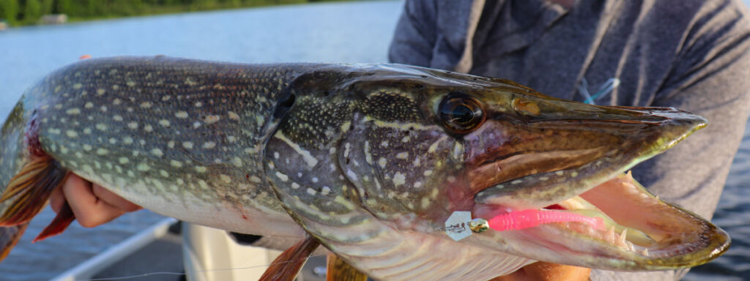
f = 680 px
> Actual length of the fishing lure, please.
7.5 cm
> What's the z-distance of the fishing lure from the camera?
32.4 cm
